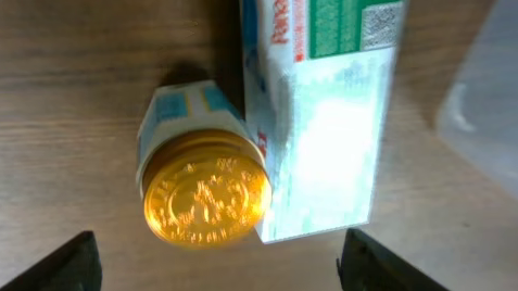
- I'm curious how wide the container at (204, 187) is. Reply in plain English.
- The breadth of the container at (204, 187) is about 3.6 cm.
- How far does the camera sit from the container at (204, 187)? Reply in plain English.
- The photo places the container at (204, 187) at a depth of 9.5 cm.
